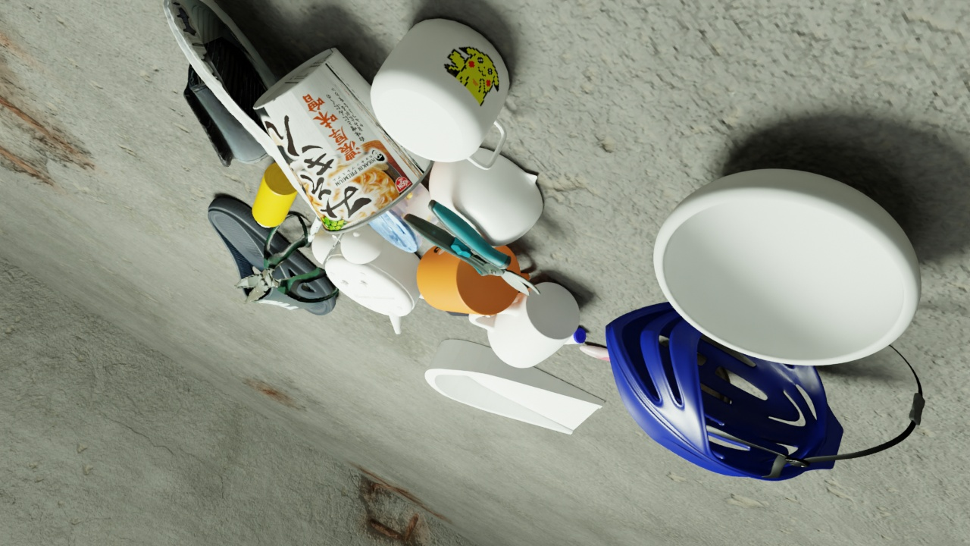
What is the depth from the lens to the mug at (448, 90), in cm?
53.7
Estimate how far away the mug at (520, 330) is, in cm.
78.5
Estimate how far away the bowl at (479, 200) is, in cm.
66.2
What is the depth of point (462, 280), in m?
0.720
